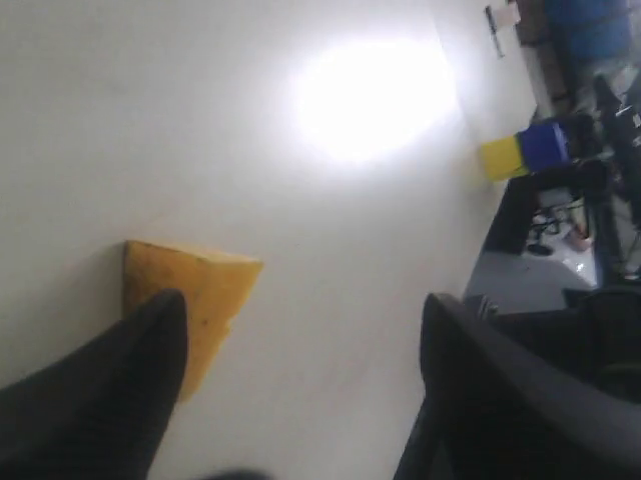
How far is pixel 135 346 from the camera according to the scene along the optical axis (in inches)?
3.41

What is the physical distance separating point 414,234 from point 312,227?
0.573ft

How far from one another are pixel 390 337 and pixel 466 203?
31.8cm

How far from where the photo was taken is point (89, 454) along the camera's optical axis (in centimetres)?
6.7

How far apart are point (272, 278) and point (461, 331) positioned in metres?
0.198

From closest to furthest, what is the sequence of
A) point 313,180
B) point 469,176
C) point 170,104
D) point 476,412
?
point 476,412 → point 170,104 → point 313,180 → point 469,176

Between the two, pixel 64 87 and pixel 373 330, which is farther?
pixel 373 330

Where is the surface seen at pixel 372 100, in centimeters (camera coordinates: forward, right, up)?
(47.2, 5.1, 11.2)

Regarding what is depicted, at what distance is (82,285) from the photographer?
0.193 metres

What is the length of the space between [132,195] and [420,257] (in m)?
0.321

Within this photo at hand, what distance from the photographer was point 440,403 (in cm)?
11.0

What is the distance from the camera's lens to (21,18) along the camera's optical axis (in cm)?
19.7

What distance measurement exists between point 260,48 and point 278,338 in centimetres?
19.2

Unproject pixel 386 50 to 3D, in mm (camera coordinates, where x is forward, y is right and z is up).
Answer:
(538, 73, 182)

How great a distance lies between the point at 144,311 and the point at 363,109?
378 mm

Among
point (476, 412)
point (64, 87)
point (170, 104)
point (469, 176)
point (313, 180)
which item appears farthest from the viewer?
point (469, 176)

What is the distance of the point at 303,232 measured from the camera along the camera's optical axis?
0.327m

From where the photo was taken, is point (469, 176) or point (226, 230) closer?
point (226, 230)

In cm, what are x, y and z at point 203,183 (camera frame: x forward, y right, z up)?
(26.0, -6.1, 1.8)

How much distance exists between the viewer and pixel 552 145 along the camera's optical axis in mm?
724

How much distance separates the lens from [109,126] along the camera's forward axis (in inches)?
8.64

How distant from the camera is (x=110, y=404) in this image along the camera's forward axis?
7.4 centimetres

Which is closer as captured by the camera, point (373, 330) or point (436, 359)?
point (436, 359)
